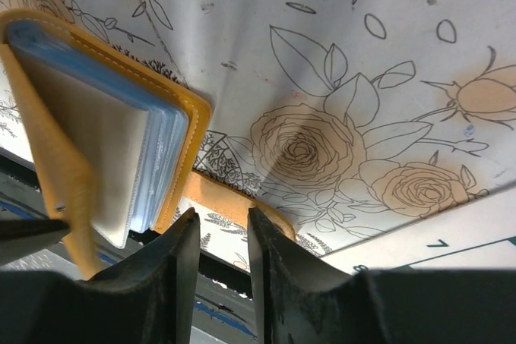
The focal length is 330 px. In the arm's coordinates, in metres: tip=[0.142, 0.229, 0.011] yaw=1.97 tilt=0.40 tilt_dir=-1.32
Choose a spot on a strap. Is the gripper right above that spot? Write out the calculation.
Strap: at (207, 192)
Where the gripper would land: (229, 202)
Error right in the image ≈ -0.011 m
Error up in the image ≈ 0.002 m
Image right, in the arm's axes = (cos(yaw), sin(yaw)) = (cos(1.97), sin(1.97)) = (-0.389, 0.921)
Image up, in the arm's axes = (-sin(yaw), cos(yaw)) = (-0.921, -0.389)
Move = error right × image right + error up × image up = -0.011 × (-0.389, 0.921) + 0.002 × (-0.921, -0.389) = (0.002, -0.011) m
Goal = tip + move = (0.142, 0.229) + (0.002, -0.011) = (0.144, 0.218) m
Distance to move = √(0.002² + (-0.011)²) = 0.011 m
Lined up (within 0.02 m)? 0.011 < 0.02, so yes
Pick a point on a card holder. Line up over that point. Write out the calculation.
Card holder: at (115, 122)
Where the gripper would land: (229, 202)
Error right in the image ≈ -0.036 m
Error up in the image ≈ 0.049 m
Image right, in the arm's axes = (cos(yaw), sin(yaw)) = (cos(1.97), sin(1.97)) = (-0.389, 0.921)
Image up, in the arm's axes = (-sin(yaw), cos(yaw)) = (-0.921, -0.389)
Move = error right × image right + error up × image up = -0.036 × (-0.389, 0.921) + 0.049 × (-0.921, -0.389) = (-0.031, -0.052) m
Goal = tip + move = (0.142, 0.229) + (-0.031, -0.052) = (0.111, 0.177) m
Distance to move = √((-0.031)² + (-0.052)²) = 0.061 m
Lined up before the move (within 0.02 m)? 0.061 ≥ 0.02, so no
